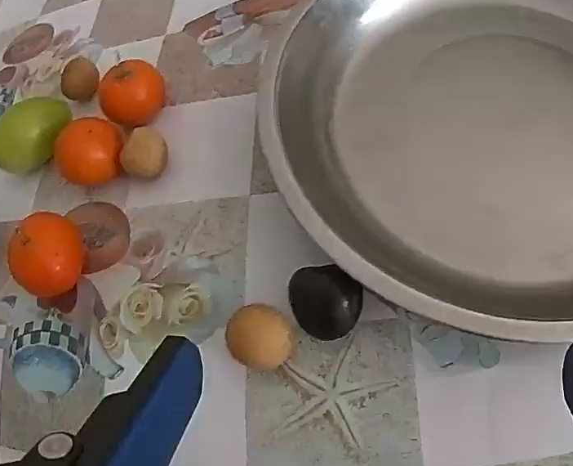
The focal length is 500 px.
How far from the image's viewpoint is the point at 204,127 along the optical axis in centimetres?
25.5

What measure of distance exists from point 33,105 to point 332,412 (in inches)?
8.83

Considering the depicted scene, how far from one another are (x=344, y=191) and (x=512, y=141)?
0.272 ft

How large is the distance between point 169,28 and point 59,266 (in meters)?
0.170

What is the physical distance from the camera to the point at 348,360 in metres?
0.189

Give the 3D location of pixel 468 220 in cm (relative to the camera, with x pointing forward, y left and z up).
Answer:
(20.0, -7.6, 0.5)

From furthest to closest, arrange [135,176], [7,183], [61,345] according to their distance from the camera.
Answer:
[7,183] → [135,176] → [61,345]

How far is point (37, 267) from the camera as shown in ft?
0.681

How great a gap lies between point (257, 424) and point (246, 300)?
0.170 feet

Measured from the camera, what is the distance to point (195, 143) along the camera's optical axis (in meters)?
0.251

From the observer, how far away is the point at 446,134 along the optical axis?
0.221m

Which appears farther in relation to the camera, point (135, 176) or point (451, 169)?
point (135, 176)

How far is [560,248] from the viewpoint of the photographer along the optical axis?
0.185 meters

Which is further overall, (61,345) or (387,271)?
(61,345)

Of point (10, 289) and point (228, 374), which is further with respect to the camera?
point (10, 289)

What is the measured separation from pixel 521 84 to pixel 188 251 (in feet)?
0.597

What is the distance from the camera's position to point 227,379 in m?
0.196

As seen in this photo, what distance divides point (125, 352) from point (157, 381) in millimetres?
127

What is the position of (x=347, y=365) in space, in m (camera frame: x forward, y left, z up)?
(0.188, -0.022, -0.051)

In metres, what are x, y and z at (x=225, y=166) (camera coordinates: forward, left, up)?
(0.241, 0.030, 0.032)

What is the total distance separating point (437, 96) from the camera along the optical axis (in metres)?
0.231

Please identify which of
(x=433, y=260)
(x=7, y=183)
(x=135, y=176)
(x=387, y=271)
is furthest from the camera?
(x=7, y=183)

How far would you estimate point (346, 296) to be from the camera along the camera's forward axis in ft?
0.591
